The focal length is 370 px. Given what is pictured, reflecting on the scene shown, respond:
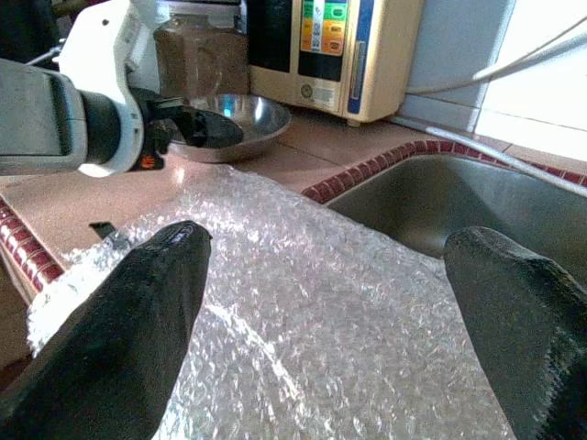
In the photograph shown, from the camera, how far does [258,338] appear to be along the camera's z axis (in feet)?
0.550

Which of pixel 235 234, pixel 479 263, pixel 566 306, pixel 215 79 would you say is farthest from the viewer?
pixel 215 79

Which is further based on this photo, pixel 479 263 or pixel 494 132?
pixel 494 132

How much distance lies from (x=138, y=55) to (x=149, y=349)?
0.840ft

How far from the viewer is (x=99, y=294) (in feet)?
0.215

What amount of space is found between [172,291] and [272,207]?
0.180 meters

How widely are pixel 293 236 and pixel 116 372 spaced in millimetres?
175

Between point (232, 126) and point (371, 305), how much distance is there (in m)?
0.236

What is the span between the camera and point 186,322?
0.084 meters

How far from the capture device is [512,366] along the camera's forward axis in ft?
0.241

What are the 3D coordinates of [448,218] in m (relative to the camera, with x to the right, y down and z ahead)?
(0.222, 0.006, 0.526)

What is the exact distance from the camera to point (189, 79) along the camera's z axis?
1.711 ft

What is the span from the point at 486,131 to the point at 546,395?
55.9cm

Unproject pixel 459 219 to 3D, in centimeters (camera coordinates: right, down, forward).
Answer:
(23.6, 0.7, 51.9)

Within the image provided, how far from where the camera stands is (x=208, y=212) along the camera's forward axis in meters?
0.254

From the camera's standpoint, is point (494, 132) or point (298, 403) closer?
point (298, 403)

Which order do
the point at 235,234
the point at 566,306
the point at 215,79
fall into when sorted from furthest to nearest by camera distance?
1. the point at 215,79
2. the point at 235,234
3. the point at 566,306

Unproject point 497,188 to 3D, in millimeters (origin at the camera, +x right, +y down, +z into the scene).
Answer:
(266, -34, 477)

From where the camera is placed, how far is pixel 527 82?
0.492 metres

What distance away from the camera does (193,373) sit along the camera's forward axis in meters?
0.155

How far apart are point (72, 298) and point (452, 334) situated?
0.193 metres

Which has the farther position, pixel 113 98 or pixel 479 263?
pixel 113 98

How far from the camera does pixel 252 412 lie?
0.141 m
